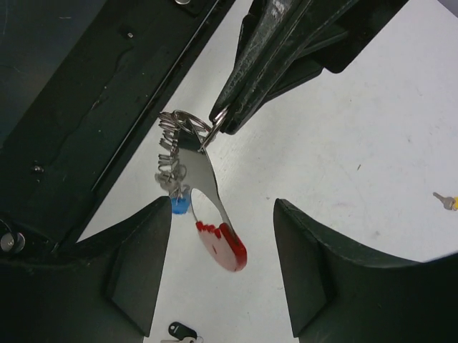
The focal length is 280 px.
(1) How far is the black-tagged key laterally from where the fingertips are, in centimeters?
Solution: 7.0 cm left
(2) Distance of the black-tagged key from the lens, in centimeters?
Solution: approx. 43.6 cm
